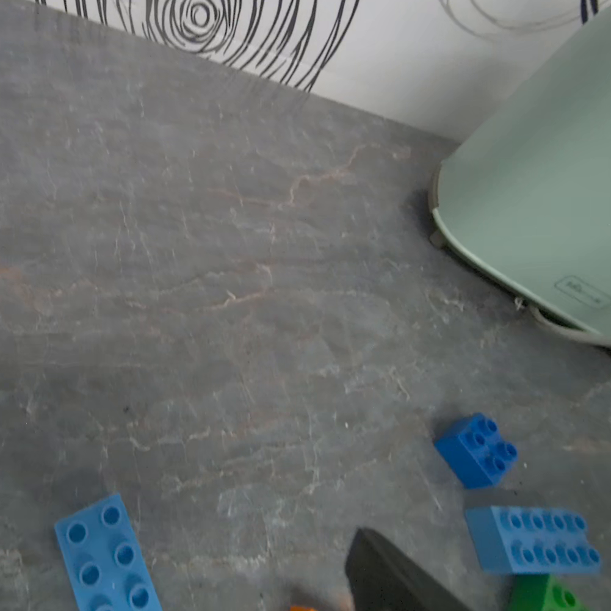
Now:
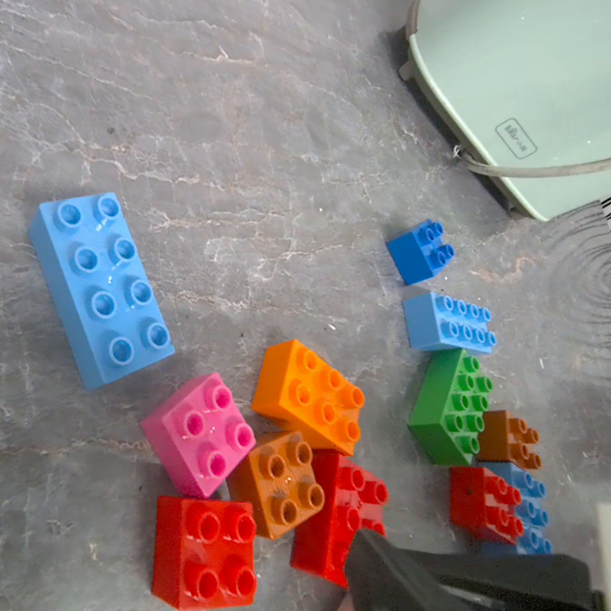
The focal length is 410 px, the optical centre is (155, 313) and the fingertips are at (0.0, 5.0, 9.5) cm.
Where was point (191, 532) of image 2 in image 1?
out of view
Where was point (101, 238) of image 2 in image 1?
[104, 548]
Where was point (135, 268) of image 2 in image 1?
[137, 567]
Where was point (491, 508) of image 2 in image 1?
out of view
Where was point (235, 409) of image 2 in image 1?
out of view
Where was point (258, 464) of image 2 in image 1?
out of view
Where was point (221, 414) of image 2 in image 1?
out of view
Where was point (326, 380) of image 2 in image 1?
out of view
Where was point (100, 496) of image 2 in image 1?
out of view
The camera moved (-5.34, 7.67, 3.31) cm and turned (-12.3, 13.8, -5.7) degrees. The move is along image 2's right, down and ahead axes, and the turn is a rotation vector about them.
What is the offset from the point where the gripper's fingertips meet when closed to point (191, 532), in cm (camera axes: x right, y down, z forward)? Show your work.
In image 1: out of view, so can't triangulate
Depth by eye ≈ 13.8 cm
Right of the camera ≈ 1.2 cm
Down from the camera ≈ 6.9 cm
From the fingertips = (right, down, depth) − fingertips = (1.2, 6.9, 13.8) − (0.0, 5.0, 9.5) = (1.2, 1.9, 4.3) cm
Would closing now pinch that exact spot? no
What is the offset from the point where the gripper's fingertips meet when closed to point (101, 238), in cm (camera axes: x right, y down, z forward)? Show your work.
In image 1: (104, 548)
Lens distortion: small, but non-square pixels can throw off triangulation
Depth by eye ≈ 15.2 cm
Right of the camera ≈ -2.0 cm
Down from the camera ≈ -2.6 cm
From the fingertips = (right, down, depth) − fingertips = (-2.0, -2.6, 15.2) − (0.0, 5.0, 9.5) = (-2.0, -7.6, 5.7) cm
Would closing now pinch that exact spot? no
